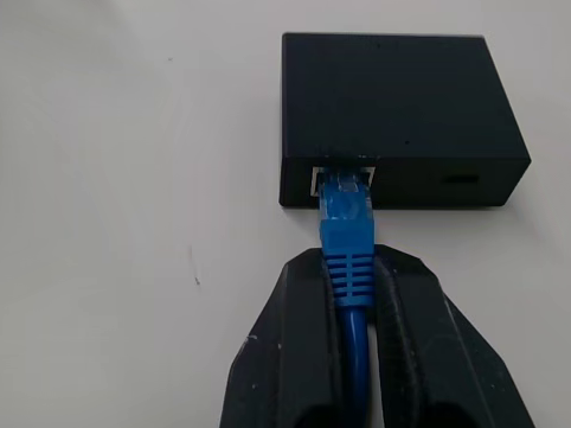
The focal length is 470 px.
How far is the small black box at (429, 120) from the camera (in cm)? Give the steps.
Physical size ≈ 5.4 cm
Edge pixels: (281, 120), (515, 120)
Size in the image = 515 - 281 = 234 px
Distance from the camera = focal length · physical size / size in the image = 470 · 5.4 / 234 = 10.8 cm
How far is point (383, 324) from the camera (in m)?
0.077
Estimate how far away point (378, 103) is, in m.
0.108
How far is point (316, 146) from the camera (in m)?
0.101
